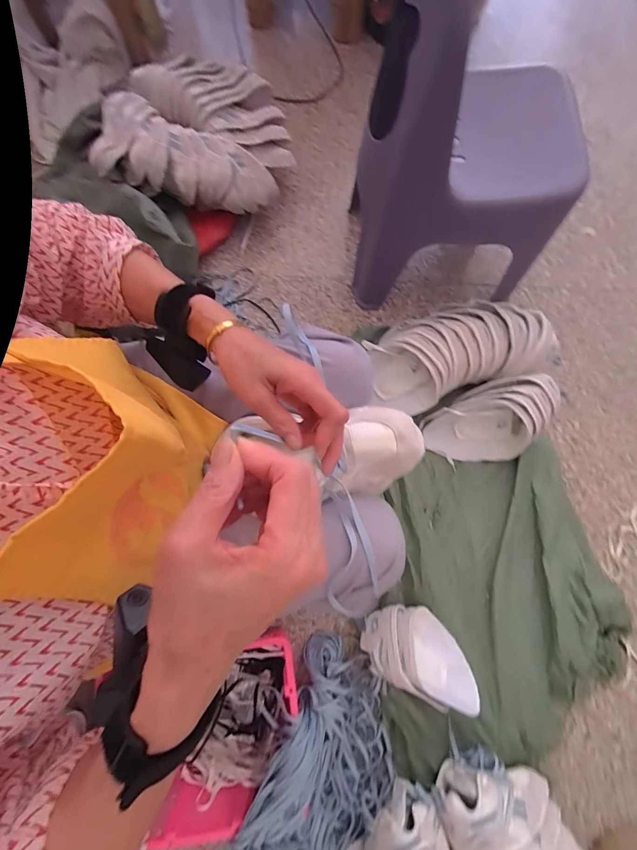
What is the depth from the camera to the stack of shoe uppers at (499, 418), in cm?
81.1
